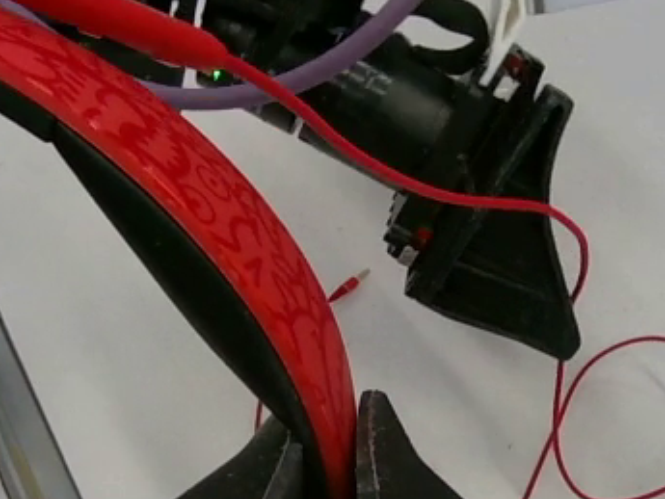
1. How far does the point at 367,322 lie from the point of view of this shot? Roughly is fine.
21 in.
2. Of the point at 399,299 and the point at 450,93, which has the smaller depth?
The point at 450,93.
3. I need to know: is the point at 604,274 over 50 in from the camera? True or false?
False.
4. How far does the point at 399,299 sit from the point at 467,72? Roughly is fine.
9 in.
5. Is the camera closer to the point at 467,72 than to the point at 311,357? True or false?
False.
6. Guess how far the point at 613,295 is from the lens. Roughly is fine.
20 in.
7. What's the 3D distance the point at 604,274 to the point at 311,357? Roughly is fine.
18 in.
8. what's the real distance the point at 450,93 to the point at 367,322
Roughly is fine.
9 in.
